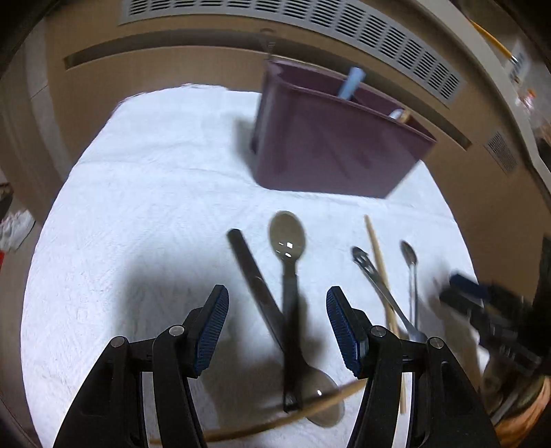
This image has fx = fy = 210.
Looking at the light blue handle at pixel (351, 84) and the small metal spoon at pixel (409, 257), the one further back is the small metal spoon.
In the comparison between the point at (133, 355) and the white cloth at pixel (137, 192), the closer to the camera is the point at (133, 355).
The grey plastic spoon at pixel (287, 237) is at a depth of 179 mm.
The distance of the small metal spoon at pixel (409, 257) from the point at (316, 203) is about 125 mm.
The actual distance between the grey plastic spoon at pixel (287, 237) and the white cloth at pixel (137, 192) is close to 143 mm.
